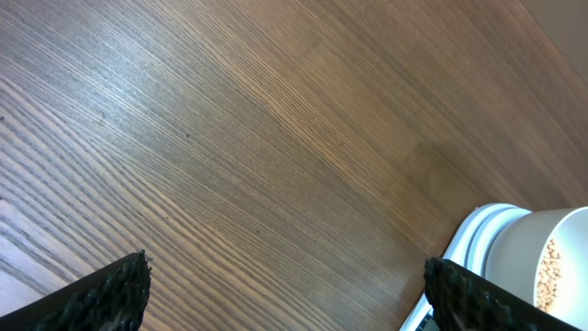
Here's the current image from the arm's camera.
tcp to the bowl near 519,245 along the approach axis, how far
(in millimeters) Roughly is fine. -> 156 millimetres.
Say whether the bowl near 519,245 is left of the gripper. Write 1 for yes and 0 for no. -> 0
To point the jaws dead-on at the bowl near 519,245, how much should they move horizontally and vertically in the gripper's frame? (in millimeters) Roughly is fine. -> Right by 221 millimetres; down by 124 millimetres.
